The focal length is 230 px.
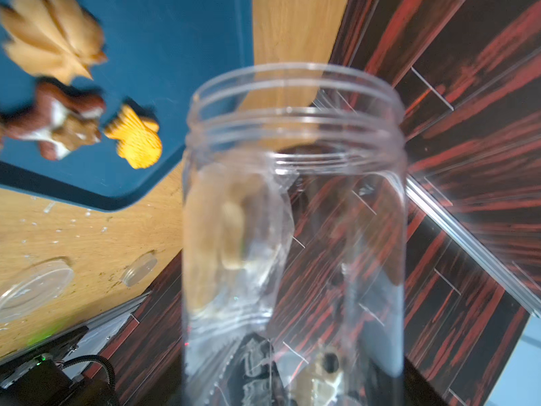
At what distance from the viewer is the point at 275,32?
0.951 feet

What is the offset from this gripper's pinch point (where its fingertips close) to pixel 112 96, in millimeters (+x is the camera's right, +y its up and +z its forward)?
(-124, 125, 85)

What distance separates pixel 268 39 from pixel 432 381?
0.868 meters

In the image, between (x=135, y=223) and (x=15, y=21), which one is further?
(x=135, y=223)

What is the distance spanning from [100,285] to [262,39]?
423mm

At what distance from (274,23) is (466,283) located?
813 mm

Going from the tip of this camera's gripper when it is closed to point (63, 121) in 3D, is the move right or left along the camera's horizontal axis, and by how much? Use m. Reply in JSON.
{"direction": "left", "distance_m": 0.138}

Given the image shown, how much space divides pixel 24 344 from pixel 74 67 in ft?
1.267

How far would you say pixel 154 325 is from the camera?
667 mm

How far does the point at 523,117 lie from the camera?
0.314m

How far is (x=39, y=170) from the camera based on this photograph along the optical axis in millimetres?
175

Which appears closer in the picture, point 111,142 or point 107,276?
point 111,142

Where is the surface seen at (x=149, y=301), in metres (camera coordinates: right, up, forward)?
(-0.341, -0.264, 0.673)

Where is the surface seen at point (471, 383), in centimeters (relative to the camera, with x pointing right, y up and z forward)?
(58.0, -48.8, 60.6)

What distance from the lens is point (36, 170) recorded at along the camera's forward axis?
0.173 meters

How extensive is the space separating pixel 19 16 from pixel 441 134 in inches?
22.83

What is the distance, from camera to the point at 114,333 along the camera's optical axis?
2.123 ft

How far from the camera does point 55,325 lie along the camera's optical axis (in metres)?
0.363

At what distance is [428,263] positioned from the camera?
64.7 centimetres

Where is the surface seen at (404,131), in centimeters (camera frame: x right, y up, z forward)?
(32.2, 16.0, 52.3)

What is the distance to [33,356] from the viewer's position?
361mm

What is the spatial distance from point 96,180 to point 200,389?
22.3 centimetres

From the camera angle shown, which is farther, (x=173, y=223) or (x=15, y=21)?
(x=173, y=223)

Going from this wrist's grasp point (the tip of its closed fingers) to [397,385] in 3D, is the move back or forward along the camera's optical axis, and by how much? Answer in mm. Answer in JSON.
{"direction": "back", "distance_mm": 26}

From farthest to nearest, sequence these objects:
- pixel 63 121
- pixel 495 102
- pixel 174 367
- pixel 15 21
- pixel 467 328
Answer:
pixel 467 328 → pixel 495 102 → pixel 63 121 → pixel 15 21 → pixel 174 367

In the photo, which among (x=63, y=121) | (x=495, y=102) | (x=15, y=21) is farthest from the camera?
(x=495, y=102)

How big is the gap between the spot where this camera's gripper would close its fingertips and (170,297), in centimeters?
68.0
